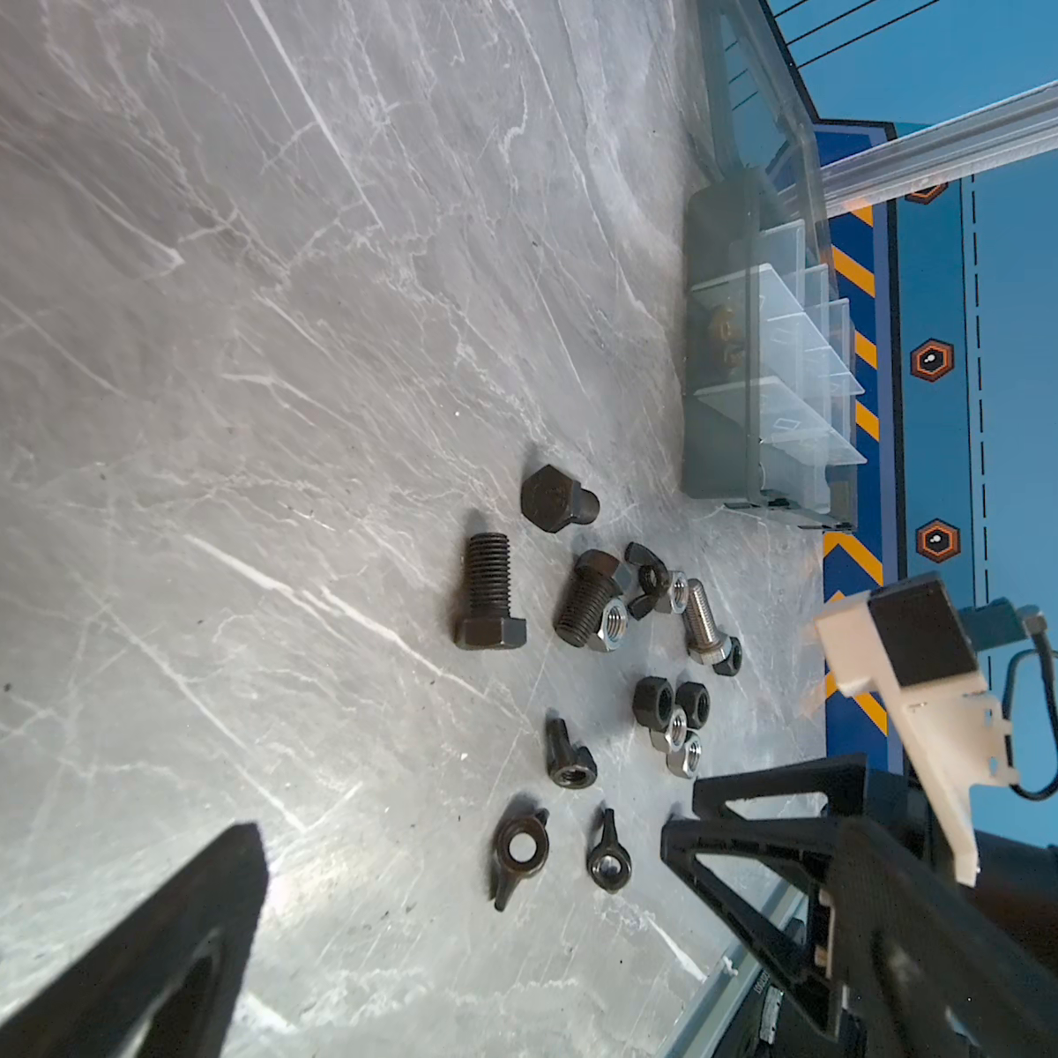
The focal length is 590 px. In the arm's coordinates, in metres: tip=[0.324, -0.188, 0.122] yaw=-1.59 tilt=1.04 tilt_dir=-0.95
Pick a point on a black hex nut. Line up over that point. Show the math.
Black hex nut: pixel (558, 504)
Going straight down, the gripper lands at: (234, 740)
Gap right in the picture ≈ 0.120 m
Gap up in the picture ≈ 0.066 m
Picture right, in the arm's axes = (cos(yaw), sin(yaw)) = (cos(-1.59), sin(-1.59)) = (-0.019, -1.000)
Picture up, in the arm's axes = (-sin(yaw), cos(yaw)) = (1.000, -0.019)
Move = gap right × picture right + gap up × picture up = 0.120 × (-0.019, -1.000) + 0.066 × (1.000, -0.019) = (0.064, -0.121) m
Target = tip + move = (0.324, -0.188) + (0.064, -0.121) = (0.388, -0.309) m
Distance to move = √(0.064² + (-0.121)²) = 0.137 m
Lined up already (within 0.02 m)? 0.137 ≥ 0.02, so no
